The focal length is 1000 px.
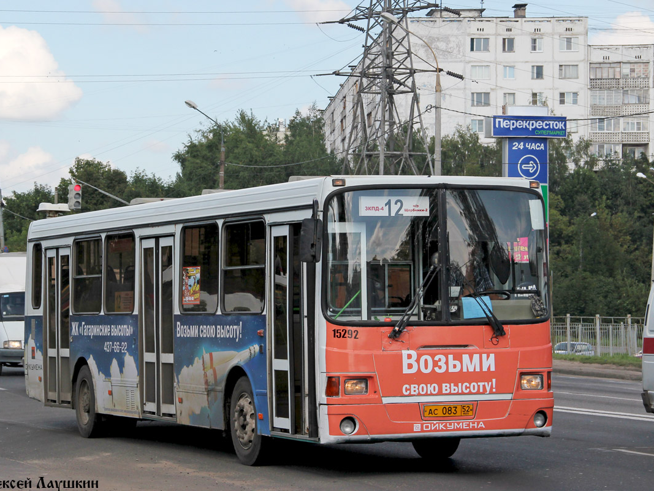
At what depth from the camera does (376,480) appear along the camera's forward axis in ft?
29.5

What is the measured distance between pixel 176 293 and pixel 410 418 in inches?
145

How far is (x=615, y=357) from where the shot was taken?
97.0 ft

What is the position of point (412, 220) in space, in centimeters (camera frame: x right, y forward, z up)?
(78, 917, 23)

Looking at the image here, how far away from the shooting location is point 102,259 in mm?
13126

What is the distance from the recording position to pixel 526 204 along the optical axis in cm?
959

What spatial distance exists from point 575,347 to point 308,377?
25.1m

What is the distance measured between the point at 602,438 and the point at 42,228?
27.7 ft

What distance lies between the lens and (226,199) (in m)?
10.7

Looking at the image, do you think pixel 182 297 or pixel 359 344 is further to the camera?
pixel 182 297

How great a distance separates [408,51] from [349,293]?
31.2m

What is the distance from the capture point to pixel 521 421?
919 cm

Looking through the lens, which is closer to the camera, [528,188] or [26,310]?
[528,188]

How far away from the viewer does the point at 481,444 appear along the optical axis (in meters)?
12.0

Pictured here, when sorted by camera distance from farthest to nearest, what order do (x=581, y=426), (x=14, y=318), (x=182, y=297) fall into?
1. (x=14, y=318)
2. (x=581, y=426)
3. (x=182, y=297)

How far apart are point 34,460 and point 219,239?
3.09 metres

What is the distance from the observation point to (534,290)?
939 cm

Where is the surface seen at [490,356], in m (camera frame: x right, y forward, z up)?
(1.50, 9.15, -1.02)

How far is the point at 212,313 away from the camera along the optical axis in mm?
10717

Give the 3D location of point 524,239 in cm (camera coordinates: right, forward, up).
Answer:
(187, 944, 6)

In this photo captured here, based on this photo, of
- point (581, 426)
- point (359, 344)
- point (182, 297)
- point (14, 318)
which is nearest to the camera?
point (359, 344)

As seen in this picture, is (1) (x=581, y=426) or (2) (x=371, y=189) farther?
(1) (x=581, y=426)

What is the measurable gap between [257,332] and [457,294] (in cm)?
210
